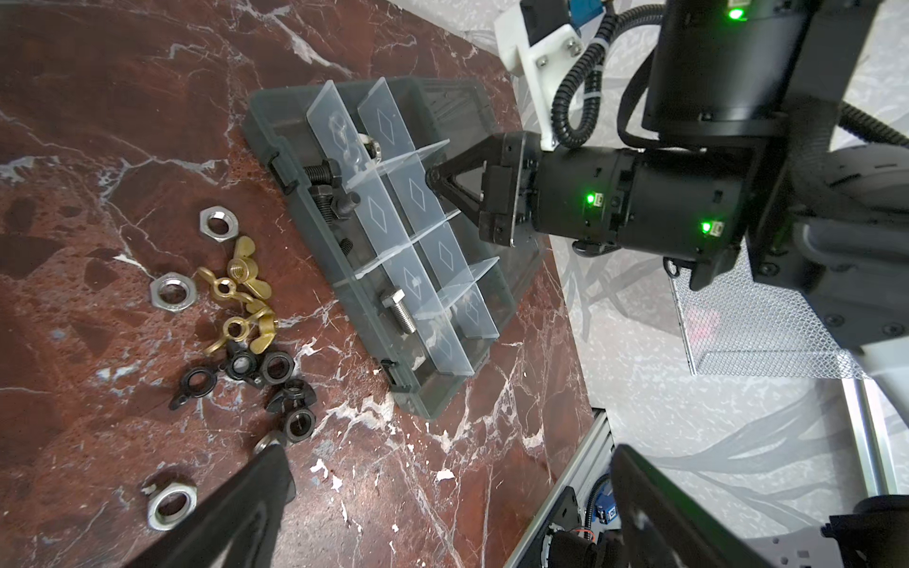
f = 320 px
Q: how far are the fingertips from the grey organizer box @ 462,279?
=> 284mm.
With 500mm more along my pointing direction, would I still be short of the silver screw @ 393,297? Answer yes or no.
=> No.
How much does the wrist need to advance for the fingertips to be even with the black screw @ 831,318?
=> 59mm.
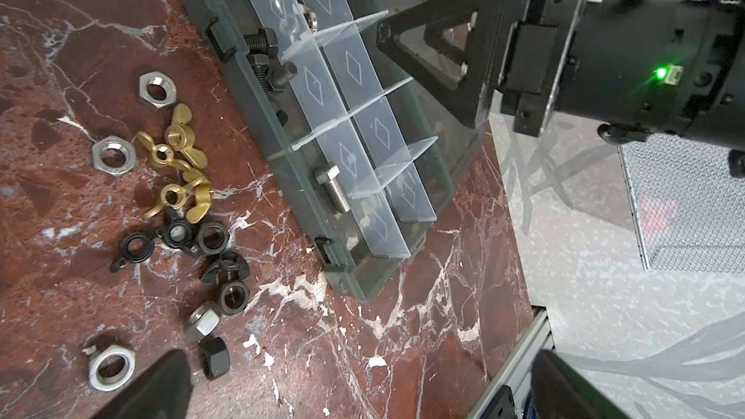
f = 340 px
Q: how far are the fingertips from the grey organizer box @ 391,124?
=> 291mm.
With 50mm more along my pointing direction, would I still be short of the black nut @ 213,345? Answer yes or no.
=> Yes.
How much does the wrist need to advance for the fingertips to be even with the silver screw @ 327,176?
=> 233mm.
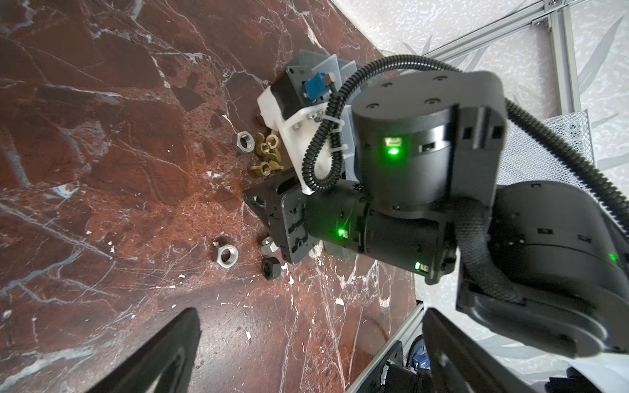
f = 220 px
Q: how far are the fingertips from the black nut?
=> 187mm.
